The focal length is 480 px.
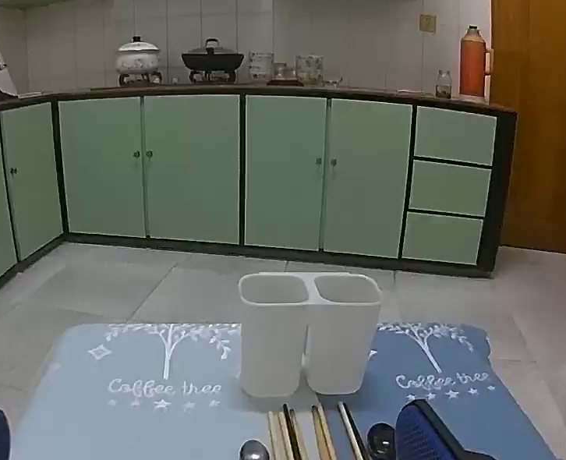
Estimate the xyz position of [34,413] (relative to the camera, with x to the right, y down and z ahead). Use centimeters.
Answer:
(-26.6, 20.0, 44.2)

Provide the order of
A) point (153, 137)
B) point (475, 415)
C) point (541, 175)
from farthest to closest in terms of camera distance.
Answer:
point (541, 175)
point (153, 137)
point (475, 415)

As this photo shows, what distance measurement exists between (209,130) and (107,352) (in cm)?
162.4

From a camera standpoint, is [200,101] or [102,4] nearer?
[200,101]

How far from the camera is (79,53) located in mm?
2534

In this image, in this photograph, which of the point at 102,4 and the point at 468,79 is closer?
the point at 468,79

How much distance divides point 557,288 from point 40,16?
3.276m

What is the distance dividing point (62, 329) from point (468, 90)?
1962mm

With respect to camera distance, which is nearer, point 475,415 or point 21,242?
point 475,415

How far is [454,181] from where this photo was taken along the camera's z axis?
2006 millimetres

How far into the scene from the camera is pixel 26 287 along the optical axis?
5.921ft

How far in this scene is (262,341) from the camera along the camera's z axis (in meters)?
0.487

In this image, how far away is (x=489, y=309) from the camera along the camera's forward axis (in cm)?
186.0

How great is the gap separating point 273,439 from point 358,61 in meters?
2.283

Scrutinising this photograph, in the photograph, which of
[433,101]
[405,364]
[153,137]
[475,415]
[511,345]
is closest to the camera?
[475,415]

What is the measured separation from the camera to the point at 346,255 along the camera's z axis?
2183mm

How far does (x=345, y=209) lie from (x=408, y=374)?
1574 mm

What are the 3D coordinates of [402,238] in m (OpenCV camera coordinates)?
(0.544, 0.035, 2.126)

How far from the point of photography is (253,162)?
82.62 inches

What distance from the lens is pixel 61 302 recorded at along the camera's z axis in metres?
1.716

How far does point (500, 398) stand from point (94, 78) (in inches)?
106.26

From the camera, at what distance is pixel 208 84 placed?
2.149m

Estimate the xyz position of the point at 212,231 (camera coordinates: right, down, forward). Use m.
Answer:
(-0.330, 0.009, 2.233)
